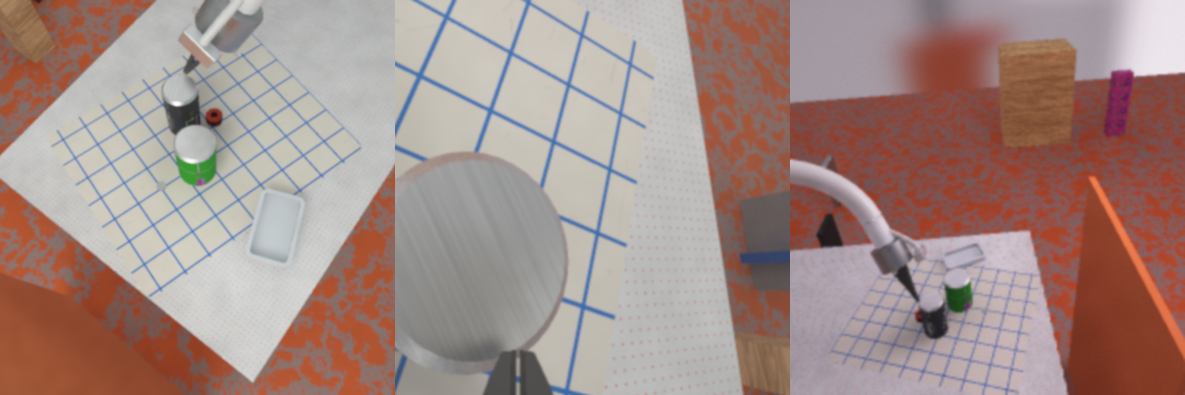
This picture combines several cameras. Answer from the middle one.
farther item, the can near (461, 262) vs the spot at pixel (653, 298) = The spot at pixel (653, 298)
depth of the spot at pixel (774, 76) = 91.5 inches
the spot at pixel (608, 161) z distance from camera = 12.2 inches
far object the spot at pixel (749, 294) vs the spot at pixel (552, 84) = The spot at pixel (749, 294)
